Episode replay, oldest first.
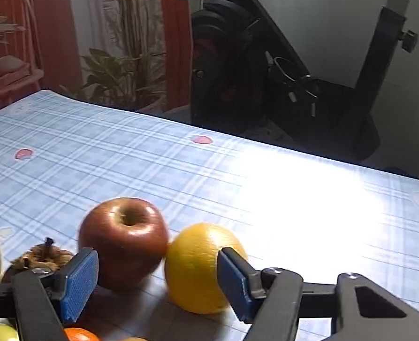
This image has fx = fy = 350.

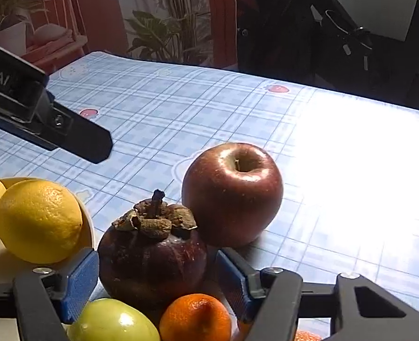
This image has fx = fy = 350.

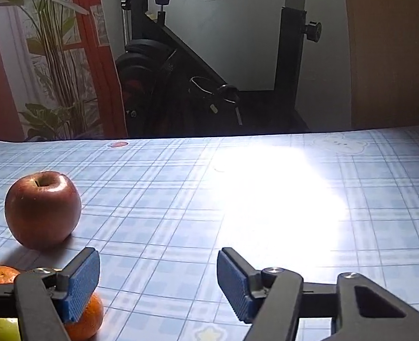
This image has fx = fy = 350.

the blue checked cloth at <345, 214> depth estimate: 270 millimeters.
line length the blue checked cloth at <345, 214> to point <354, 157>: 108 millimeters.
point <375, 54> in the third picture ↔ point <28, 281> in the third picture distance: 546 millimeters.
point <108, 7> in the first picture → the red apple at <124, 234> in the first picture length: 883 millimeters.
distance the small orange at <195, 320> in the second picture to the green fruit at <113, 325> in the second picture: 37 millimeters.
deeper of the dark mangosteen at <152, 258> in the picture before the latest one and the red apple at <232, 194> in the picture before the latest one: The red apple.
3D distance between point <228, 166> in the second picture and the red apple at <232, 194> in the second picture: 18 millimeters.
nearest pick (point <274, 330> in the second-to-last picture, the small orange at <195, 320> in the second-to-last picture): Point <274, 330> in the second-to-last picture.
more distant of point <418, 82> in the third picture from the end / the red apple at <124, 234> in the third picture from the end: Point <418, 82> in the third picture from the end.
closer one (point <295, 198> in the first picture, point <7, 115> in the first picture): Point <295, 198> in the first picture.
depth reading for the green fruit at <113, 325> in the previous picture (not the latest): 139 millimeters.
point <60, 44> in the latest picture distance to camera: 1006 millimeters.
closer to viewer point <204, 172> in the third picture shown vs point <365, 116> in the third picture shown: Point <204, 172> in the third picture shown.
